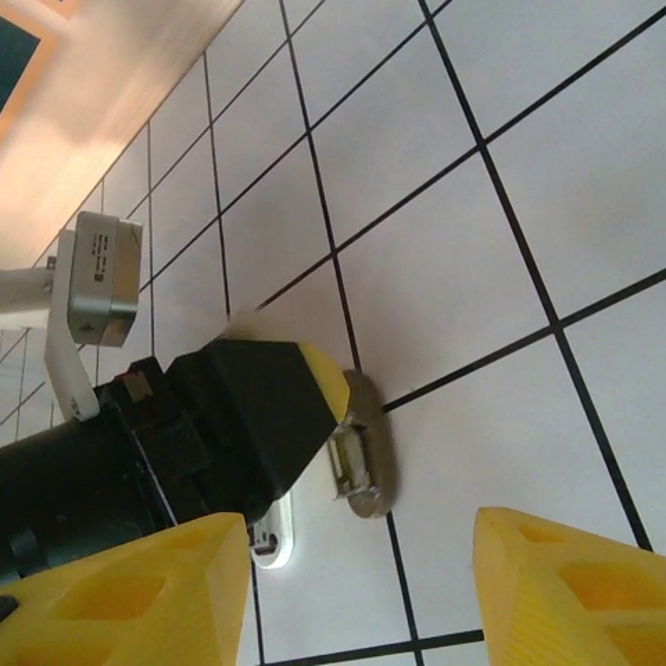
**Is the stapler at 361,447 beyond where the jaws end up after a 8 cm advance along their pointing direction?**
yes

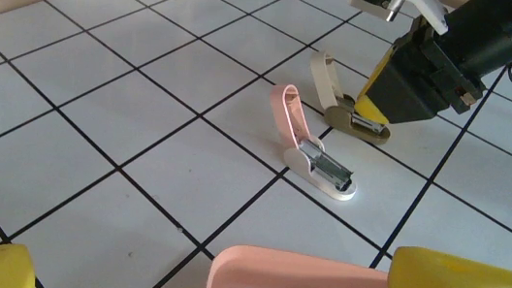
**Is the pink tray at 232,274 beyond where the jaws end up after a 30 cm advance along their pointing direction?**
no

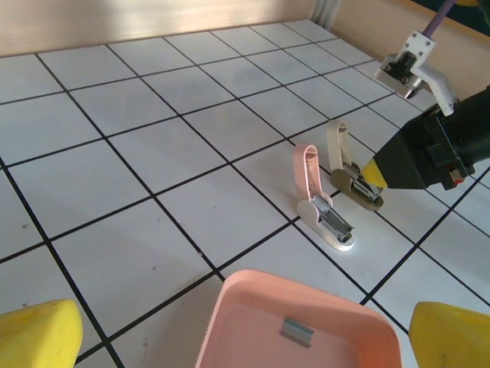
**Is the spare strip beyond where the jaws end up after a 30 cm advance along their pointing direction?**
no

